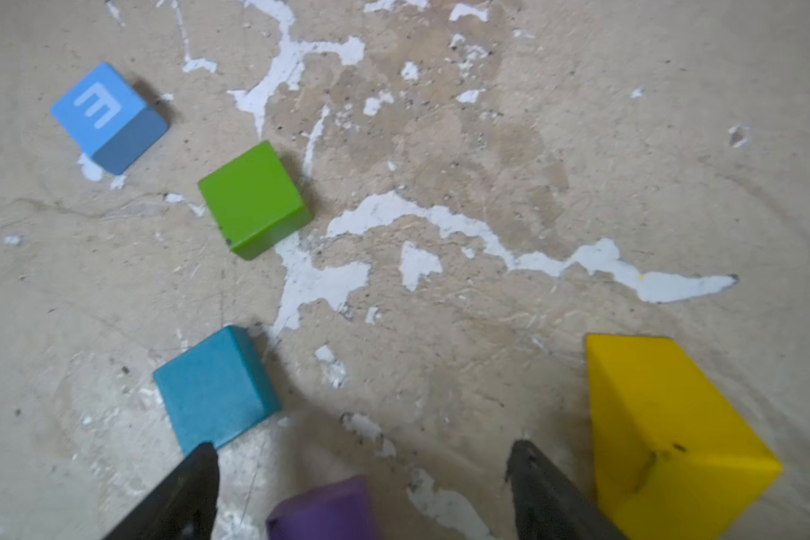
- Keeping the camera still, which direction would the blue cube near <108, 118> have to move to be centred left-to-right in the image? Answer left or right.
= right
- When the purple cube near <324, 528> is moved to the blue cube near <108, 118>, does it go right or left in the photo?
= left
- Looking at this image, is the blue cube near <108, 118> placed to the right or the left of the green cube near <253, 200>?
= left
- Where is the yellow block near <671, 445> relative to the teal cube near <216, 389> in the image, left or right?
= right
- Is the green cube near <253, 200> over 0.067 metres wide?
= No
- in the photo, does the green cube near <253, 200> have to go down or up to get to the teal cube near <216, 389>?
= down
